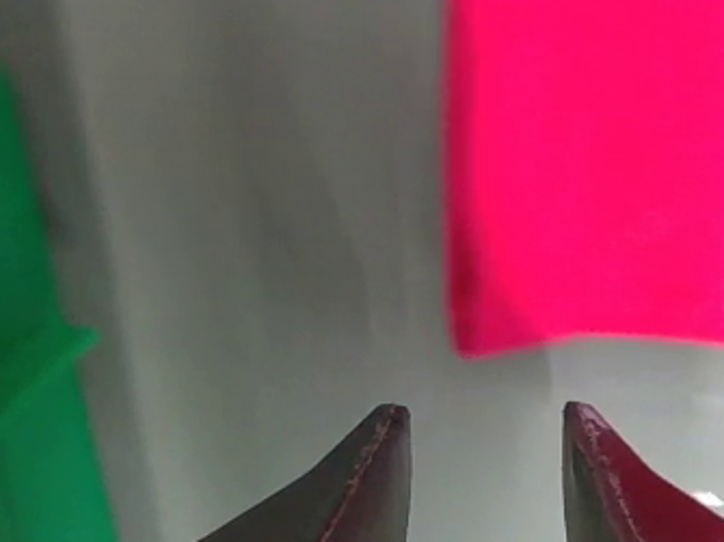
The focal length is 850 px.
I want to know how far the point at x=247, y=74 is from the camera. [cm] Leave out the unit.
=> 15
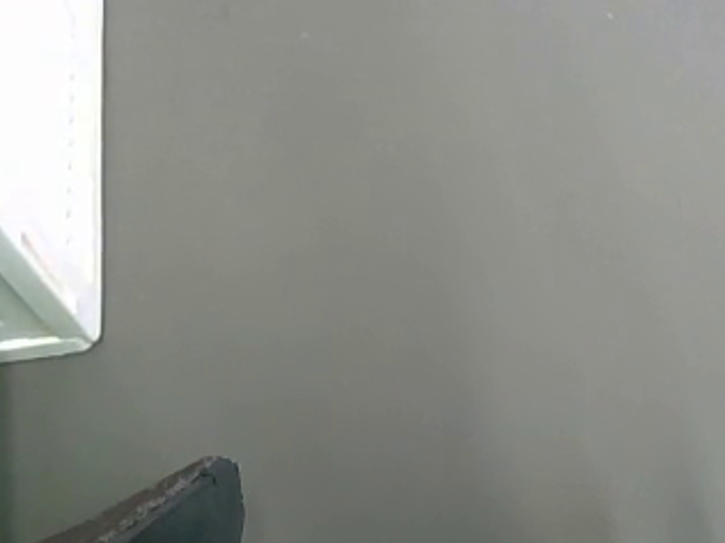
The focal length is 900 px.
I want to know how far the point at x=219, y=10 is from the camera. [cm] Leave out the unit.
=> 26
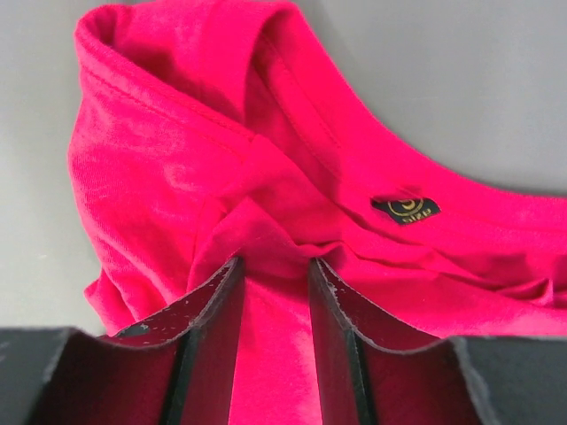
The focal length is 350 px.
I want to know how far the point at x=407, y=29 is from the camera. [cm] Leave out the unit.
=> 11
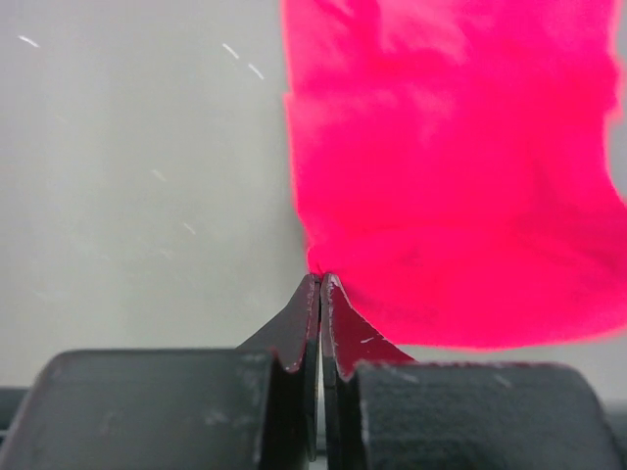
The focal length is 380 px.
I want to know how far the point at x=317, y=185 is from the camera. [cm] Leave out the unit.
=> 25
